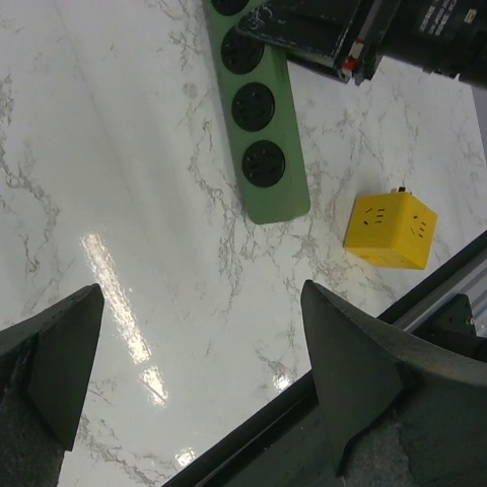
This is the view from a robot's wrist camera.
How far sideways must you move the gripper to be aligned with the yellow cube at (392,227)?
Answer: Right: 17.7 centimetres
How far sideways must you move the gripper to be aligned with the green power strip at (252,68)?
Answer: Right: 3.8 centimetres
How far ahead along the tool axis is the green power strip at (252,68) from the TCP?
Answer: ~21.4 centimetres
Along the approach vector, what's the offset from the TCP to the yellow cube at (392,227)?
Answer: ~16.6 centimetres
